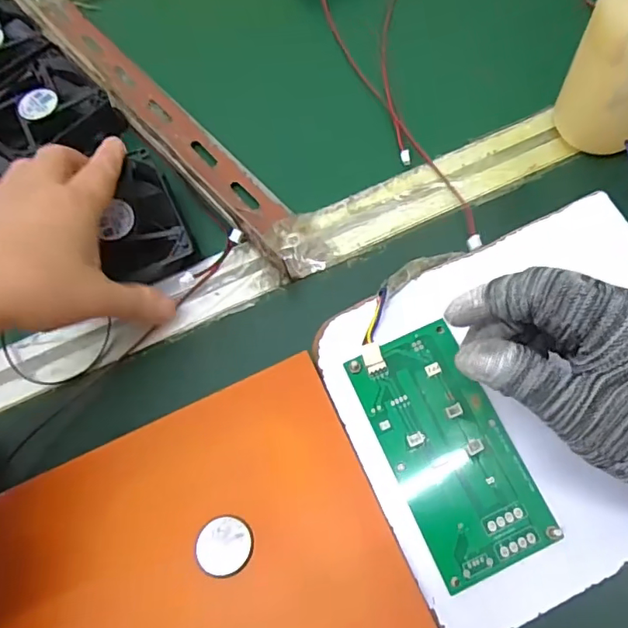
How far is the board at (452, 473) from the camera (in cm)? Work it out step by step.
Endpoints: (391, 340), (510, 567)
Real size ≈ 13.9 cm
Size in the image = sqrt((510 - 391)^2 + (567 - 340)^2) = 256 px
Focal length ≈ 520 px
Distance from the camera = focal length * real size / size in the image = 520 * 13.9 / 256 = 28.2 cm
